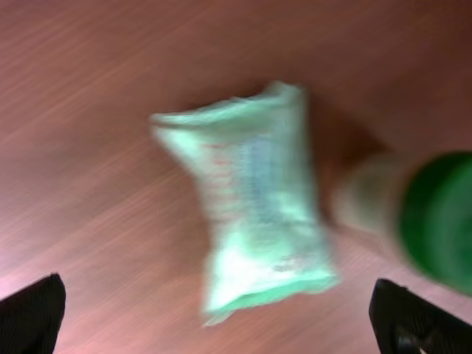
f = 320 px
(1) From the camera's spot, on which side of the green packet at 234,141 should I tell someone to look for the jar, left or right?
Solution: Right
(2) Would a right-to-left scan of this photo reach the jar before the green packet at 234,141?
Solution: Yes
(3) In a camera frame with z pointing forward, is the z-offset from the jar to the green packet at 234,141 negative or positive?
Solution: Positive
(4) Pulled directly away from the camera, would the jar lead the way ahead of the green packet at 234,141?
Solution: No
